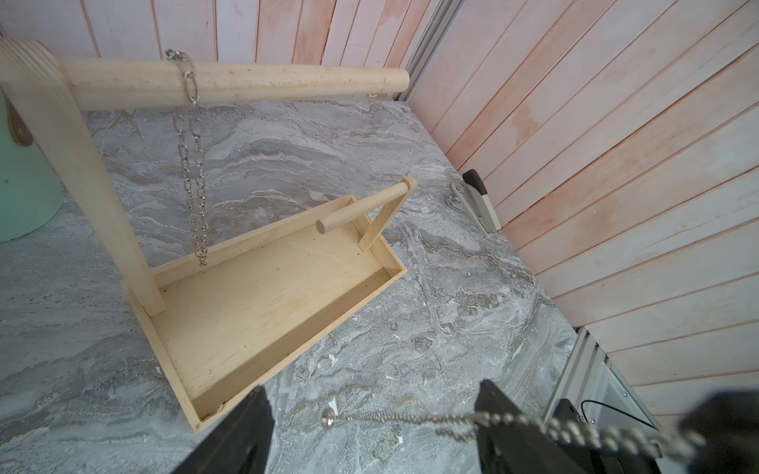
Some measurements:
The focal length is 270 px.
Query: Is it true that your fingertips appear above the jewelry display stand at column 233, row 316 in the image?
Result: No.
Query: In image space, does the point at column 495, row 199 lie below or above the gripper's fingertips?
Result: Above.
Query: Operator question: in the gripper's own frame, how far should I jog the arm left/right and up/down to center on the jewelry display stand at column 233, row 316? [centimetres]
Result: Left 15.9 cm / down 12.0 cm.
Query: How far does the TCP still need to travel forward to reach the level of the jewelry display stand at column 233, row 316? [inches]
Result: Around 6.8 in.
